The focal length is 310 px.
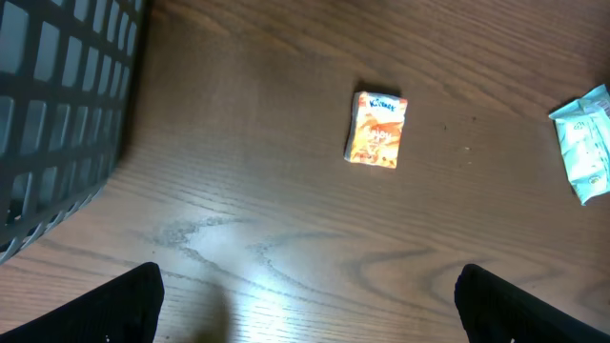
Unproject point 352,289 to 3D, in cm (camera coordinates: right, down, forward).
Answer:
(5.3, 13.7, 36.2)

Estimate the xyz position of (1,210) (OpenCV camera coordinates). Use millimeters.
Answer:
(-138, 17, 139)

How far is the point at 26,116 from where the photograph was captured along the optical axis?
14.0 centimetres

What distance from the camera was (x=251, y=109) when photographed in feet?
1.047

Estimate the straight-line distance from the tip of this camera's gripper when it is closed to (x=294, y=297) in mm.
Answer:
279

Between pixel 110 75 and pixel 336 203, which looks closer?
pixel 110 75

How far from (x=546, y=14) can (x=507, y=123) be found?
5.22 inches

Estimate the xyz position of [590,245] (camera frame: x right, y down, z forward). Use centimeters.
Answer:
(38.0, 9.8, 41.1)

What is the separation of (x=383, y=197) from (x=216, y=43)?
242 mm

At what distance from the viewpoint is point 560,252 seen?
0.404 m

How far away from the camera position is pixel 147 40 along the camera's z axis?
0.296 meters

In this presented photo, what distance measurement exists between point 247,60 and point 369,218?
0.710 ft

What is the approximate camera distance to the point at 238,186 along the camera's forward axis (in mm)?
327

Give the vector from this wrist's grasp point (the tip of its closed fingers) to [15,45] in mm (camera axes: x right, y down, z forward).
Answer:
(-117, -85, 29)

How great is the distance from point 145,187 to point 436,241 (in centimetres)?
33.2

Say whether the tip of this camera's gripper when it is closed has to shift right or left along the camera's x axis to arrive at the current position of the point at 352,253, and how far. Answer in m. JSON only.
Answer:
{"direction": "right", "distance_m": 0.053}

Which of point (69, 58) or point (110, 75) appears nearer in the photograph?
point (69, 58)

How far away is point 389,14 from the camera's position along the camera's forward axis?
33.0cm

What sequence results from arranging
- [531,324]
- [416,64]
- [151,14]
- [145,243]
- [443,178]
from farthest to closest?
[443,178] > [416,64] > [145,243] > [151,14] > [531,324]

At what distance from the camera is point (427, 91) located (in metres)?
0.348

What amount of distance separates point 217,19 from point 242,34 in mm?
27

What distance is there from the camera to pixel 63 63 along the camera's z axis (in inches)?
6.21

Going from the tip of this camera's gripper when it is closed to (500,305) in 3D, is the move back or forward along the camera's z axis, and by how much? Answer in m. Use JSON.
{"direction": "back", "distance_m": 0.020}

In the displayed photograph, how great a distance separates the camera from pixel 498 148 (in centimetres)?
37.1

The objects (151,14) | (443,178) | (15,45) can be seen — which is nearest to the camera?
(15,45)

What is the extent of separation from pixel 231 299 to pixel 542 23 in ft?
1.574

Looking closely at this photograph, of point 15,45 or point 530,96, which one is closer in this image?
point 15,45
